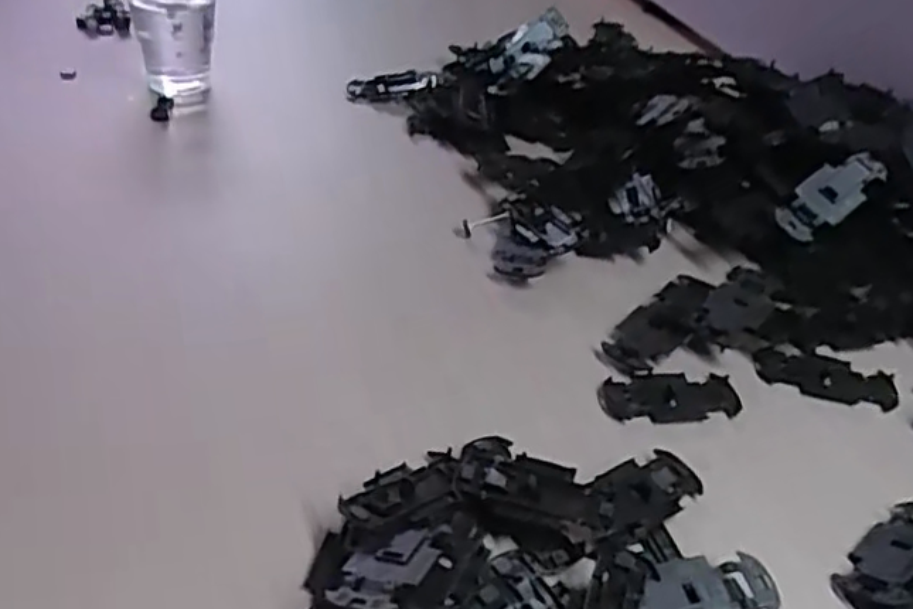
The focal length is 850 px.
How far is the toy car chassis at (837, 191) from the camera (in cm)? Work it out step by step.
Edges: (785, 232), (873, 158)
True size ≈ 6.4 cm
Size in pixels = sqrt((873 - 785)^2 + (232 - 158)^2) = 115 px
Depth = focal length * true size / size in pixels = 850 * 6.4 / 115 = 47.3 cm
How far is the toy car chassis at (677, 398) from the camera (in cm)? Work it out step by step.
Edges: (597, 398), (740, 398)
True size ≈ 6.7 cm
Size in pixels = 740 - 597 = 143 px
Depth = focal length * true size / size in pixels = 850 * 6.7 / 143 = 39.8 cm
